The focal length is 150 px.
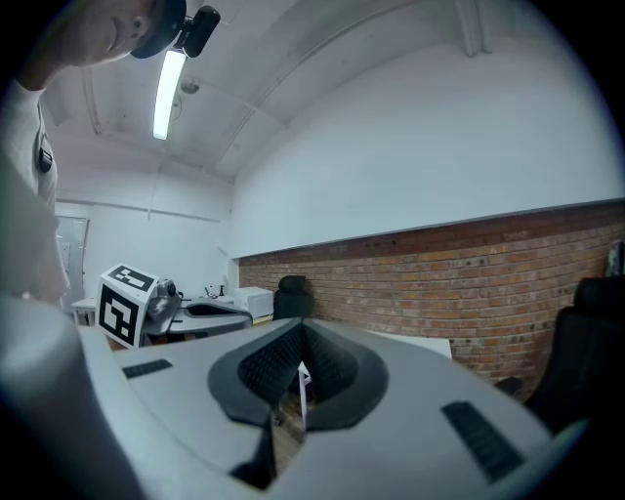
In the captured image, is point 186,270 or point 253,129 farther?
point 186,270

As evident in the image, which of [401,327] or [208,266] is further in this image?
[208,266]

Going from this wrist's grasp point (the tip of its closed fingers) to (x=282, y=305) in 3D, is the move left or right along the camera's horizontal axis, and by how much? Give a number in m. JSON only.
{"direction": "left", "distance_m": 0.264}

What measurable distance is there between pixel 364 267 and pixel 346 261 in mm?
160

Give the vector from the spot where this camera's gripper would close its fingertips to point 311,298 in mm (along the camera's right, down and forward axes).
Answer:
(15, 365, 1111)

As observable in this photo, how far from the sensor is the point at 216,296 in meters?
2.203

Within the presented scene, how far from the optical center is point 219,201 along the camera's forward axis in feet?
8.267

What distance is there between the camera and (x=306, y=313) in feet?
3.909

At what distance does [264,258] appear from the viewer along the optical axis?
197.3cm

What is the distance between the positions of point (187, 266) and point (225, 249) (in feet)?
2.425

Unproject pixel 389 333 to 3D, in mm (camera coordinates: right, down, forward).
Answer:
(539, 576, 858)

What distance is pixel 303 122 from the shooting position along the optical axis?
1409 mm

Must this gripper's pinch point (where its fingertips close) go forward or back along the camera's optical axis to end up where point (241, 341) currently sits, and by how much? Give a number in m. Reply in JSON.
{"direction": "back", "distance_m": 0.033}

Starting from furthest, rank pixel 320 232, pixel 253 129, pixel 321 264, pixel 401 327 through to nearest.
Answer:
pixel 253 129 → pixel 321 264 → pixel 320 232 → pixel 401 327

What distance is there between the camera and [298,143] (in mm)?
1430

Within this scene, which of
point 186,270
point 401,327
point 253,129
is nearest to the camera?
point 401,327

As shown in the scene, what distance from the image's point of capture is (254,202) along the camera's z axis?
1989 mm

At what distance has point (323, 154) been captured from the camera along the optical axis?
1.174 metres

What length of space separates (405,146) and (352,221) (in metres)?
0.610

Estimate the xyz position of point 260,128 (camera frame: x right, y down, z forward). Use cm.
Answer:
(-68.7, -166.8, 164.7)

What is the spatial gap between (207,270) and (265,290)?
4.746 ft

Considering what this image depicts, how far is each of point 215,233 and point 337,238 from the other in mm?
2390

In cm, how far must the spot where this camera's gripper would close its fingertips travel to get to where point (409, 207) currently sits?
89.2

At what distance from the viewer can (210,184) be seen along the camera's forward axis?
240.1 cm

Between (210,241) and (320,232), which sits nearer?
(320,232)

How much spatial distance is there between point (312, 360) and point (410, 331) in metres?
1.032

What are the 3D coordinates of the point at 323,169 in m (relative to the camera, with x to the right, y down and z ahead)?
(0.116, -0.679, 1.165)
